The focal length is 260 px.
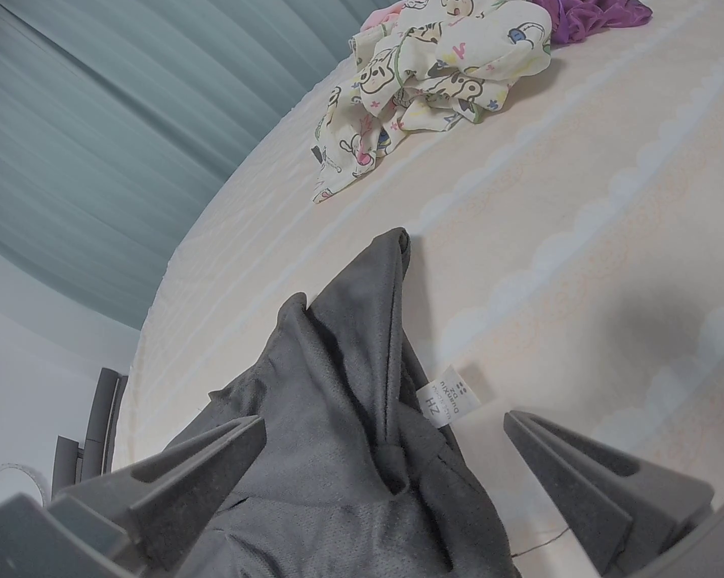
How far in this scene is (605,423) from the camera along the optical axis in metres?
0.065

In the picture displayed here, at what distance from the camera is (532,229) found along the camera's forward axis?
0.118m

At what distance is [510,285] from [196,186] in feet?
5.682

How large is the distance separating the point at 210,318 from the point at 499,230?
38.7 centimetres

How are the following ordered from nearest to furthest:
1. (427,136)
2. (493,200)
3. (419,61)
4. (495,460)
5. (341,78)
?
(495,460) → (493,200) → (419,61) → (427,136) → (341,78)

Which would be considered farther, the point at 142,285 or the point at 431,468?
the point at 142,285

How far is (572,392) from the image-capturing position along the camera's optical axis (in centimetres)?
7.8

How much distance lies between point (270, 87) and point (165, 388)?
55.12 inches

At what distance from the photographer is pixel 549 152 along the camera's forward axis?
0.127 metres

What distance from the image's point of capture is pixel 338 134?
22.5cm

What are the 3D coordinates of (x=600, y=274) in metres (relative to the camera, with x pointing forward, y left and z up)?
(0.087, -0.103, 0.006)

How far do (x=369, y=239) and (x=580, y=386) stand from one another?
0.528 feet

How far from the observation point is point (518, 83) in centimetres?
16.8

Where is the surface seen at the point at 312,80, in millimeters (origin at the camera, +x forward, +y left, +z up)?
(1124, 268, 1073)

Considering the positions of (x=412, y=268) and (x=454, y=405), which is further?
(x=412, y=268)

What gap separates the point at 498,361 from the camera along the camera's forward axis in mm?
104

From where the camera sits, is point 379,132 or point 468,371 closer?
point 468,371

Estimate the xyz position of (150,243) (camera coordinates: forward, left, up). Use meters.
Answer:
(1.506, 1.449, 0.306)

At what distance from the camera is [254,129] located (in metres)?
1.233

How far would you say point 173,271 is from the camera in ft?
3.102

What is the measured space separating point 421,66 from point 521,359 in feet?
0.748

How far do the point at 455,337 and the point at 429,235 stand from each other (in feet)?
0.229

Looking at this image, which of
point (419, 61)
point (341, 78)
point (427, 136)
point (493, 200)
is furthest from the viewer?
point (341, 78)
